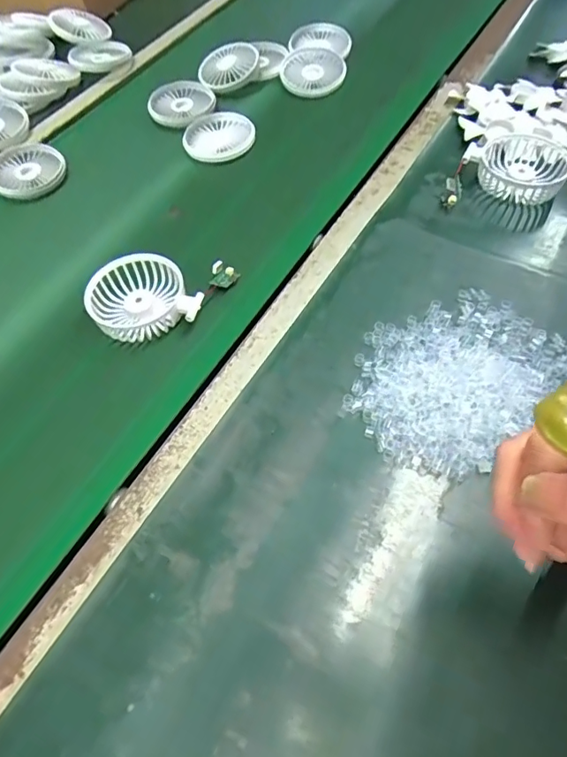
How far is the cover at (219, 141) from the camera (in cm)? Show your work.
Endpoints: (182, 137), (255, 137)
Actual size ≈ 9.2 cm
Size in pixels = 255 - 182 = 73 px
Focal length ≈ 510 px
Depth = focal length · actual size / size in pixels = 510 · 9.2 / 73 = 64.3 cm
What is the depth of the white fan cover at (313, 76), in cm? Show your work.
Endpoints: (279, 73), (346, 73)
Actual size ≈ 9.3 cm
Size in pixels = 346 - 279 = 67 px
Depth = focal length · actual size / size in pixels = 510 · 9.3 / 67 = 70.8 cm
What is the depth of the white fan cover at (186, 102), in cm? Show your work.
Endpoints: (147, 104), (215, 104)
Actual size ≈ 9.1 cm
Size in pixels = 215 - 147 = 68 px
Depth = focal length · actual size / size in pixels = 510 · 9.1 / 68 = 68.2 cm
